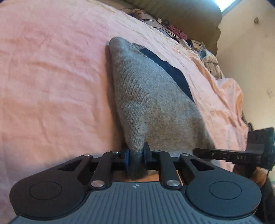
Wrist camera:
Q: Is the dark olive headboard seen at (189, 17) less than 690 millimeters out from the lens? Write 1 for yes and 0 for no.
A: 0
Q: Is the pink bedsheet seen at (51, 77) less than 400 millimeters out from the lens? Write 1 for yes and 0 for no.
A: 1
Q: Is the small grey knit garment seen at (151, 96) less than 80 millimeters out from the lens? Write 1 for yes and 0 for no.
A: 0
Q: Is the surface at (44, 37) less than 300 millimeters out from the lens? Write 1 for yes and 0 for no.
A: 1
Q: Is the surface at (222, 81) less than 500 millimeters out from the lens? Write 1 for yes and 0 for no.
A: 0
